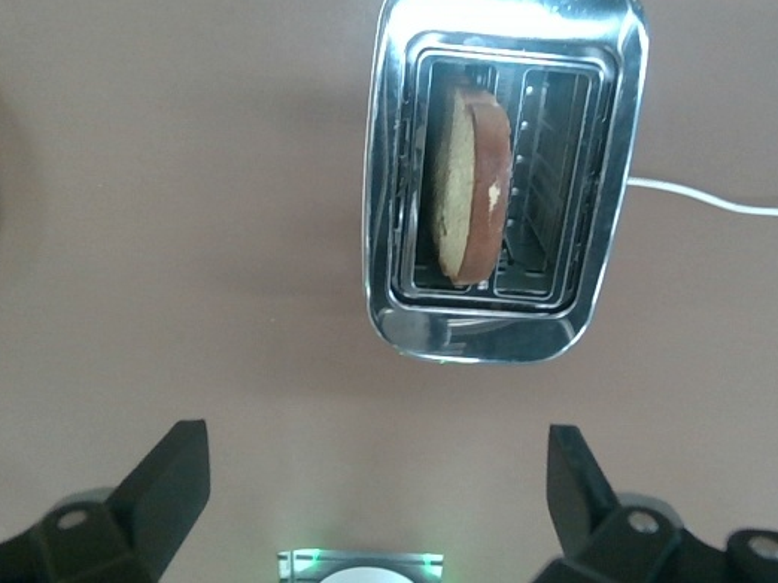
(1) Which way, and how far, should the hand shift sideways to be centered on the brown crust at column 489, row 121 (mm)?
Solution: Around 46 millimetres right.
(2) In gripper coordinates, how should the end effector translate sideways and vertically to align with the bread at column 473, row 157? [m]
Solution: You'd move 0.037 metres right and 0.080 metres up.
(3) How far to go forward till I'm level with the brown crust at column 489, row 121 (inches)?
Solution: 5.4 inches along the approach axis.
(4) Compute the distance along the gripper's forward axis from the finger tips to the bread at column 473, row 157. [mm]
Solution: About 135 millimetres along the axis.
